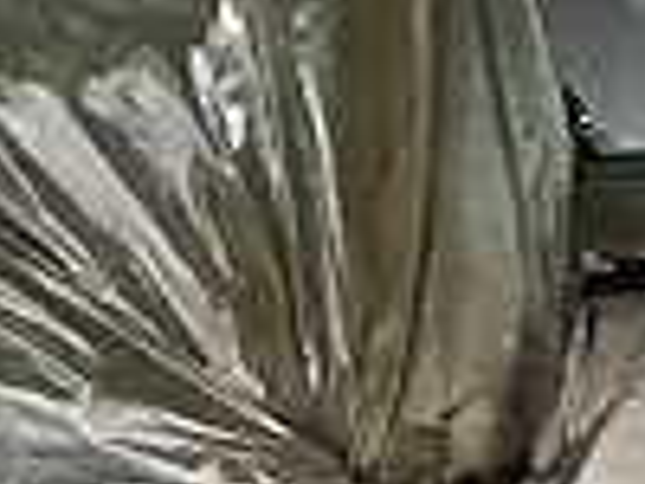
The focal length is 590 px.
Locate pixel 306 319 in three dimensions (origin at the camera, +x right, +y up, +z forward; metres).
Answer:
(-0.004, -0.018, 0.138)

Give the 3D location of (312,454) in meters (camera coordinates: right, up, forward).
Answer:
(-0.002, -0.052, 0.142)

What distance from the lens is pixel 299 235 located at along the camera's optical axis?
0.137 metres

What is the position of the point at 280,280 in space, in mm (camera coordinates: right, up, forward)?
(-10, -9, 139)

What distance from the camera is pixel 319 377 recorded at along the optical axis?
13.8 centimetres

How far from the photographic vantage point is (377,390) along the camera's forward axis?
0.446ft

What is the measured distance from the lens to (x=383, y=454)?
0.452 feet

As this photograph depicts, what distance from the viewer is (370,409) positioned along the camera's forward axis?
0.449 ft

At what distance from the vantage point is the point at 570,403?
0.475ft

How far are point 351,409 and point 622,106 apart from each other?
19.44 inches

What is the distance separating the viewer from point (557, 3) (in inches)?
20.01

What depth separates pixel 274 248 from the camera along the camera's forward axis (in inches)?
5.46

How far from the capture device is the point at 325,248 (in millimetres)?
136
